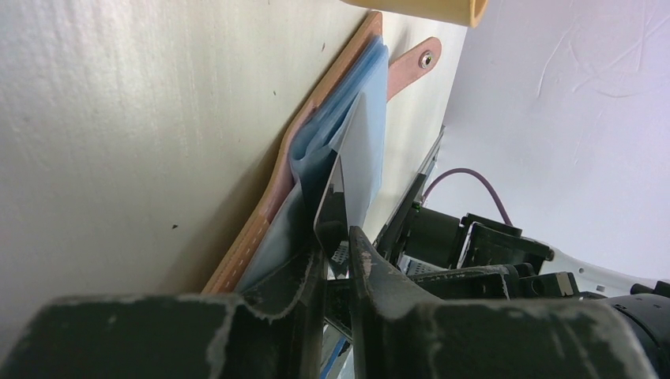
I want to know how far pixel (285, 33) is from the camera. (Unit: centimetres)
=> Looks like 8.8 centimetres.
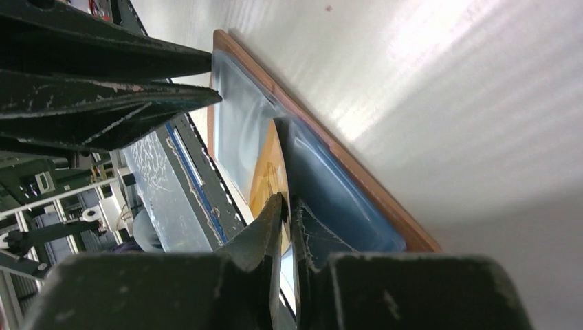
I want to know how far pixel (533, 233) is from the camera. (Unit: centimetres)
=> Looks like 7.8 centimetres.
